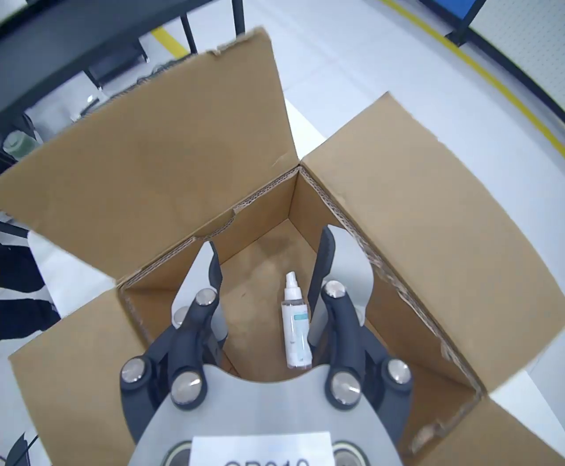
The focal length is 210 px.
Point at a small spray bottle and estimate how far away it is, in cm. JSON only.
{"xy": [295, 326], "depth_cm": 29.5}
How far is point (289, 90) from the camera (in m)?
1.243
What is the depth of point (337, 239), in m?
0.104
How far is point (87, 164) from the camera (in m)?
0.138
